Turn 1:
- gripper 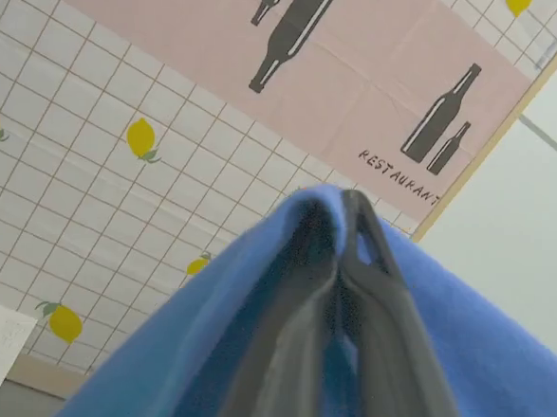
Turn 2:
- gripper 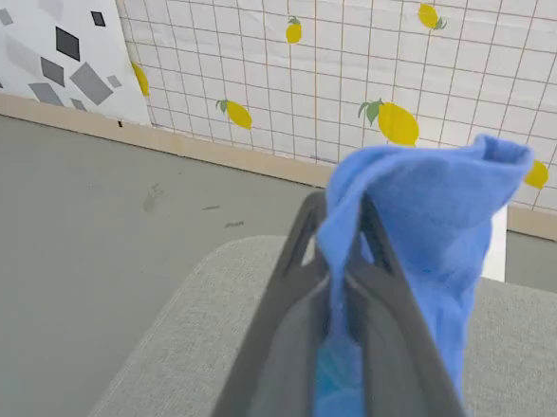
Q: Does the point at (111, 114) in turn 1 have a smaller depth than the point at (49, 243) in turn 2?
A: Yes.
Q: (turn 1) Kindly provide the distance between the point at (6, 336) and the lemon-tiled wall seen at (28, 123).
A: 0.331 m.
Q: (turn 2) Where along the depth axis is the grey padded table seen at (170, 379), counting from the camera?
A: 0.368 m.
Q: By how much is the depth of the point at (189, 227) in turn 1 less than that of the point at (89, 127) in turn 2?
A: 0.468 m.
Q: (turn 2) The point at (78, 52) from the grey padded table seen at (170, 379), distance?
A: 0.926 m.
